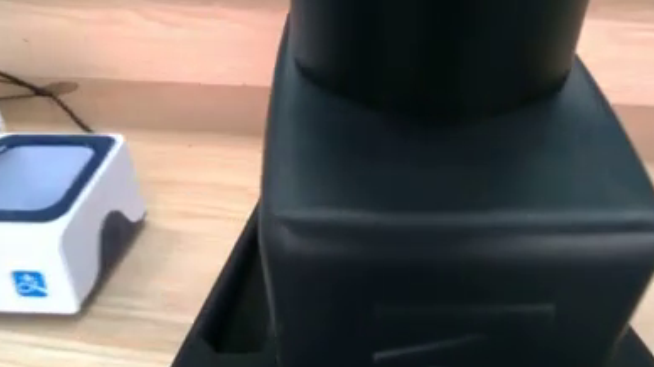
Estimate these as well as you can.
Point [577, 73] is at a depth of 65 millimetres.
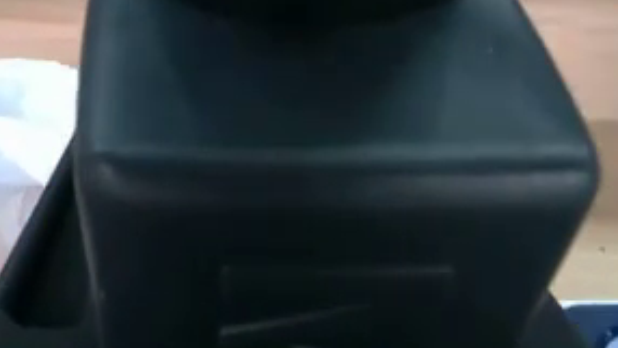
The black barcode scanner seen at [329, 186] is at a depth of 50 millimetres.
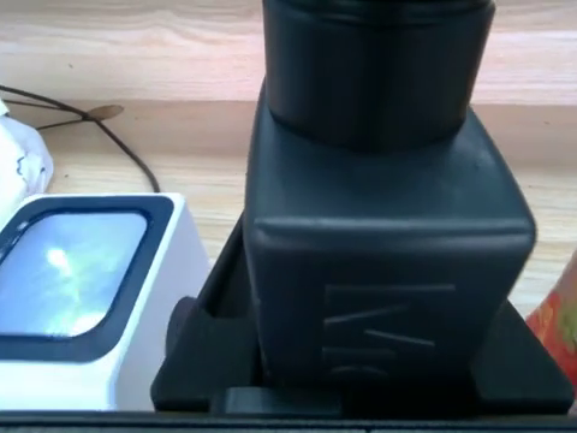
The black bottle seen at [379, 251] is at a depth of 48 millimetres.
